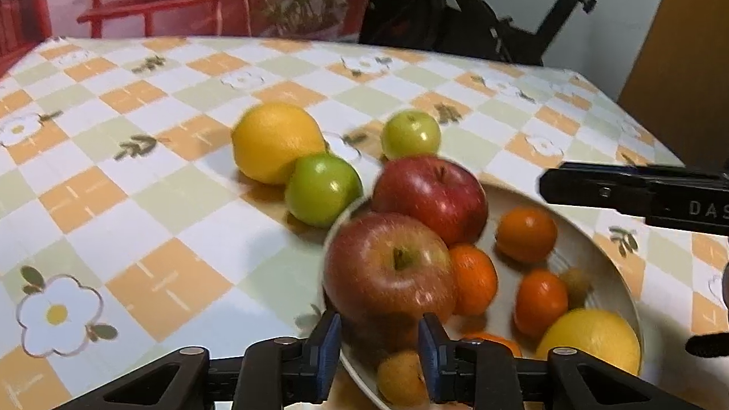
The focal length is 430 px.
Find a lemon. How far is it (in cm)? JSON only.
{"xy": [272, 135], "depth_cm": 26.8}
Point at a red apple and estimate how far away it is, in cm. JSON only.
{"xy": [431, 189], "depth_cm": 22.9}
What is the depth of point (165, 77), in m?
0.399
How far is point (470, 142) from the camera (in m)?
0.400
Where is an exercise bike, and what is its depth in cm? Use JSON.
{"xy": [408, 14], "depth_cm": 137.2}
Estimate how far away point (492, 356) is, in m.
0.096
